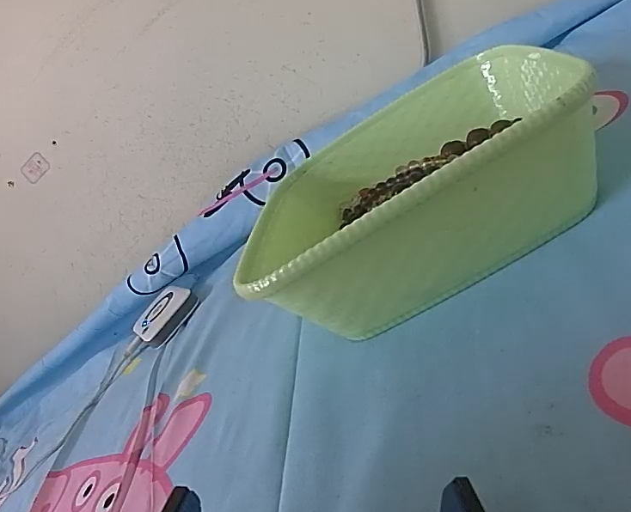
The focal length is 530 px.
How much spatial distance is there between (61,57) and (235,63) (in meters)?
0.178

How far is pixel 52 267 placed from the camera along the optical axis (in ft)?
1.863

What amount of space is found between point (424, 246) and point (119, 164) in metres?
0.409

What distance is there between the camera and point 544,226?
0.195m

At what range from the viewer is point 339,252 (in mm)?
192

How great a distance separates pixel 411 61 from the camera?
453mm

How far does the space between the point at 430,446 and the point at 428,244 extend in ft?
0.245

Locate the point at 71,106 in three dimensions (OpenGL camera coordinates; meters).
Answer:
(-0.243, 0.162, -0.485)

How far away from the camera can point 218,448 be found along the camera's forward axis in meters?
0.239

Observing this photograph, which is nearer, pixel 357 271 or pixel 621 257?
pixel 621 257

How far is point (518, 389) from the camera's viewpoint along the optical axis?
0.151m

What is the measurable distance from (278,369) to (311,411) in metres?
0.050

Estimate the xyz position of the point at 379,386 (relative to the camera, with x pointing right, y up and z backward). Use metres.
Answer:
(0.025, -0.050, -0.198)

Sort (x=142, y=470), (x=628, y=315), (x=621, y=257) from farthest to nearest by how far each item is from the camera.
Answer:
(x=142, y=470) > (x=621, y=257) > (x=628, y=315)

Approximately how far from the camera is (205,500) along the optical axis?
0.210 m

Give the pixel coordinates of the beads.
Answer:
(427, 166)

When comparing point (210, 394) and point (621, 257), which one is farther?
point (210, 394)

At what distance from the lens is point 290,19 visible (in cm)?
44.4
